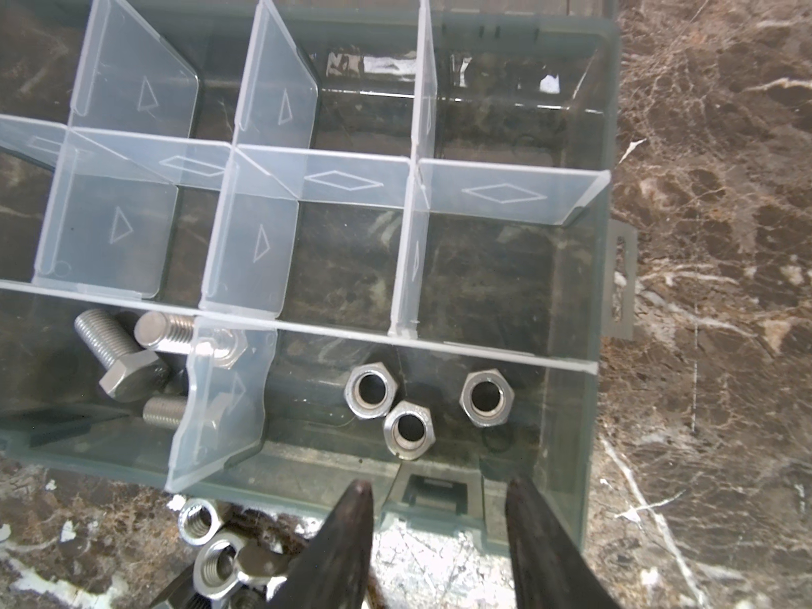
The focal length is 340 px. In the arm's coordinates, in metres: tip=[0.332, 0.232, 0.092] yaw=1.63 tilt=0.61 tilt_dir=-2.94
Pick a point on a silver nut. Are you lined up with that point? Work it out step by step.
Silver nut: pixel (486, 392)
Spot straight below the gripper: (453, 431)
Error right in the picture ≈ 0.017 m
Error up in the picture ≈ 0.019 m
Picture right, in the arm's axes = (cos(yaw), sin(yaw)) = (cos(1.63), sin(1.63)) = (-0.059, 0.998)
Picture up, in the arm's axes = (-sin(yaw), cos(yaw)) = (-0.998, -0.059)
Move = error right · picture right + error up · picture up = 0.017 · (-0.059, 0.998) + 0.019 · (-0.998, -0.059) = (-0.020, 0.016) m
Goal = tip + move = (0.332, 0.232) + (-0.020, 0.016) = (0.312, 0.248) m
Distance to move = √((-0.020)² + 0.016²) = 0.026 m
Lined up (within 0.02 m)? 0.026 ≥ 0.02, so no
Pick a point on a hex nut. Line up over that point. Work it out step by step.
Hex nut: pixel (365, 409)
Spot straight below the gripper: (453, 431)
Error right in the picture ≈ -0.040 m
Error up in the picture ≈ 0.012 m
Picture right, in the arm's axes = (cos(yaw), sin(yaw)) = (cos(1.63), sin(1.63)) = (-0.059, 0.998)
Picture up, in the arm's axes = (-sin(yaw), cos(yaw)) = (-0.998, -0.059)
Move = error right · picture right + error up · picture up = -0.040 · (-0.059, 0.998) + 0.012 · (-0.998, -0.059) = (-0.010, -0.041) m
Goal = tip + move = (0.332, 0.232) + (-0.010, -0.041) = (0.322, 0.191) m
Distance to move = √((-0.010)² + (-0.041)²) = 0.042 m
Lined up to begin with (within 0.02 m)? 0.042 ≥ 0.02, so no
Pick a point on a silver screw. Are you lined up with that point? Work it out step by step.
Silver screw: pixel (138, 371)
Spot straight below the gripper: (453, 431)
Error right in the picture ≈ -0.150 m
Error up in the picture ≈ 0.030 m
Picture right, in the arm's axes = (cos(yaw), sin(yaw)) = (cos(1.63), sin(1.63)) = (-0.059, 0.998)
Picture up, in the arm's axes = (-sin(yaw), cos(yaw)) = (-0.998, -0.059)
Move = error right · picture right + error up · picture up = -0.150 · (-0.059, 0.998) + 0.030 · (-0.998, -0.059) = (-0.021, -0.151) m
Goal = tip + move = (0.332, 0.232) + (-0.021, -0.151) = (0.311, 0.081) m
Distance to move = √((-0.021)² + (-0.151)²) = 0.152 m
Lined up (within 0.02 m)? 0.152 ≥ 0.02, so no
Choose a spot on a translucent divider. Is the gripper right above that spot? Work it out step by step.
Translucent divider: pixel (233, 351)
Spot straight below the gripper: (453, 431)
Error right in the picture ≈ -0.091 m
Error up in the picture ≈ 0.037 m
Picture right, in the arm's axes = (cos(yaw), sin(yaw)) = (cos(1.63), sin(1.63)) = (-0.059, 0.998)
Picture up, in the arm's axes = (-sin(yaw), cos(yaw)) = (-0.998, -0.059)
Move = error right · picture right + error up · picture up = -0.091 · (-0.059, 0.998) + 0.037 · (-0.998, -0.059) = (-0.032, -0.093) m
Goal = tip + move = (0.332, 0.232) + (-0.032, -0.093) = (0.300, 0.139) m
Distance to move = √((-0.032)² + (-0.093)²) = 0.098 m
Lined up (within 0.02 m)? 0.098 ≥ 0.02, so no
